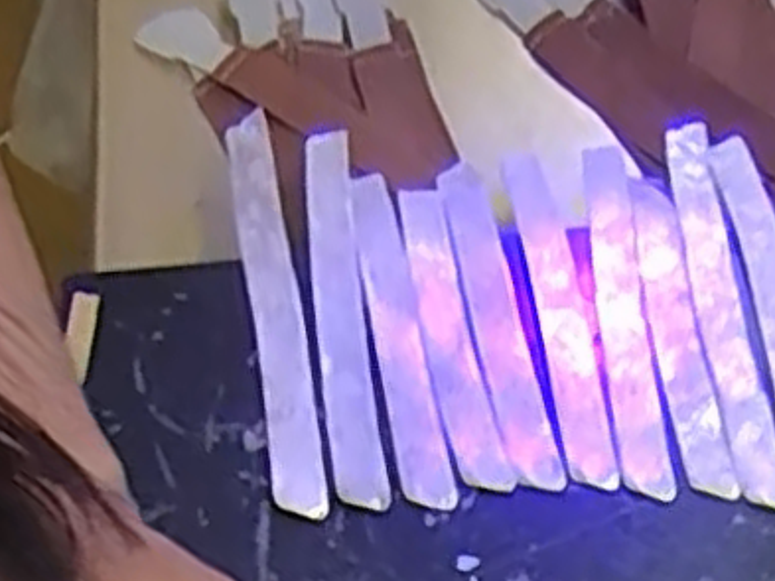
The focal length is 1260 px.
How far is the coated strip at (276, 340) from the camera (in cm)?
49.5
